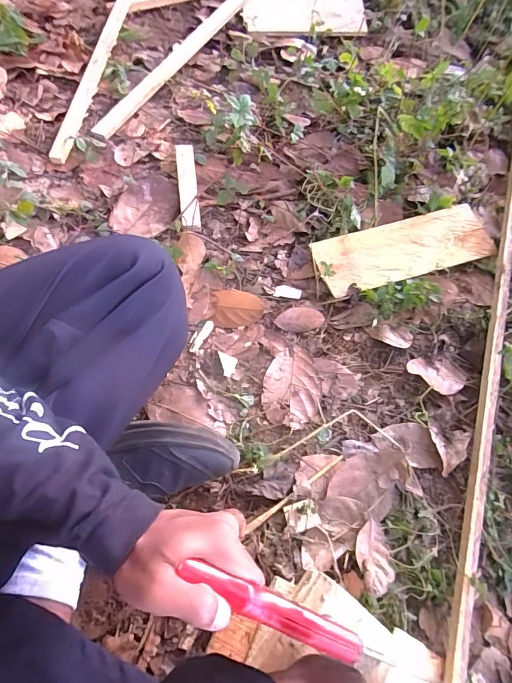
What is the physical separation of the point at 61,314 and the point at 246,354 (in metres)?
0.30

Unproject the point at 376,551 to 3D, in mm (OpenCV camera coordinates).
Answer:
(139, 241, 455)

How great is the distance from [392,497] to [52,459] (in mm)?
399

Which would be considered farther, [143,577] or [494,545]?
[494,545]

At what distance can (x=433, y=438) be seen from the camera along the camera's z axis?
0.52 meters

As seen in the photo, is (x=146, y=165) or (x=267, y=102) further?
(x=267, y=102)

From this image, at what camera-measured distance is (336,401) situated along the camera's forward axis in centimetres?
55.9

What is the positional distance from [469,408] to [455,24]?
1.08 metres

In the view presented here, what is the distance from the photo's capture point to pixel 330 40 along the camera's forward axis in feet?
3.26

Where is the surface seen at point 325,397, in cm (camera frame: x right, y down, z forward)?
(9.9, 7.9, 56.1)

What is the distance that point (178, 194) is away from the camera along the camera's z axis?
72.0 cm

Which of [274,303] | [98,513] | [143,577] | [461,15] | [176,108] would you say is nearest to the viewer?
[143,577]

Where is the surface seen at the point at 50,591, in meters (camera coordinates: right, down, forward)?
(-0.190, 0.230, 0.366)

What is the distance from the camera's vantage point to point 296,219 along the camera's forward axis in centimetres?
71.0

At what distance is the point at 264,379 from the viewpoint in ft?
1.88

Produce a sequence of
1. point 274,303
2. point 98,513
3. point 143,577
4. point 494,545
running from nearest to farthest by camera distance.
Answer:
point 143,577 → point 98,513 → point 494,545 → point 274,303

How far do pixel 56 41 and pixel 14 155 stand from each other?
1.093ft

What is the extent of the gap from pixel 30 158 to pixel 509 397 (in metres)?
0.89

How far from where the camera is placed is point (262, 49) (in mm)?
947

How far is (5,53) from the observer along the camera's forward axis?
32.40 inches

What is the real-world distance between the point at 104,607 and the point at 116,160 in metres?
0.72

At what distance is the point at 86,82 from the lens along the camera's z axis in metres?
0.79
